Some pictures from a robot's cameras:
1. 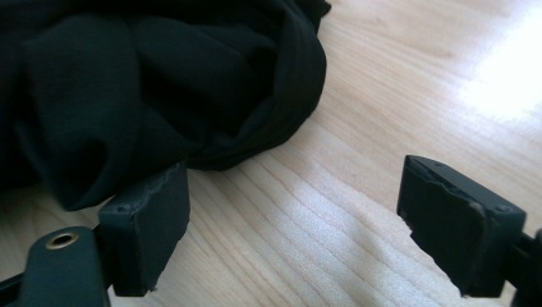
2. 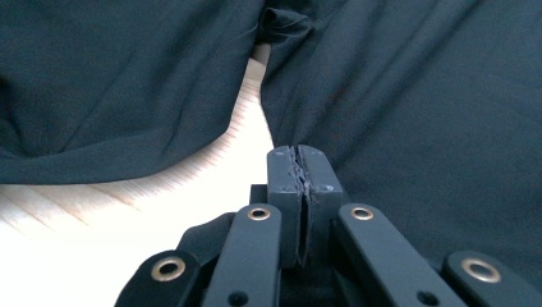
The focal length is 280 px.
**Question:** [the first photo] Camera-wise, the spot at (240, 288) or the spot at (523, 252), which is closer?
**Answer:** The spot at (523, 252).

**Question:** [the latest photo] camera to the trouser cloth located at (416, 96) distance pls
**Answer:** About 5.1 inches.

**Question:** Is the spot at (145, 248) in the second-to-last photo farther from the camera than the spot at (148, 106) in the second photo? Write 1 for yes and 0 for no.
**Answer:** 0

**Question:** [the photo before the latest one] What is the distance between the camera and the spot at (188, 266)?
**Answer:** About 4.8 inches.

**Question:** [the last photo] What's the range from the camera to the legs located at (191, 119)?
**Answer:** About 5.1 inches.

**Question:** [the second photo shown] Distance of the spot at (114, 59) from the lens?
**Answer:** About 6.0 inches.

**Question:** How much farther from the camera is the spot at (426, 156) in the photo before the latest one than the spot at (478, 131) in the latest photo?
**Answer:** 0.9 inches.

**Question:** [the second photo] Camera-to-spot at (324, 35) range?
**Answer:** About 5.8 inches.

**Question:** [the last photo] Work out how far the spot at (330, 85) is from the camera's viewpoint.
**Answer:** About 5.1 inches.

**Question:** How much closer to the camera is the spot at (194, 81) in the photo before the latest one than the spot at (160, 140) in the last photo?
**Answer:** 2.2 inches.

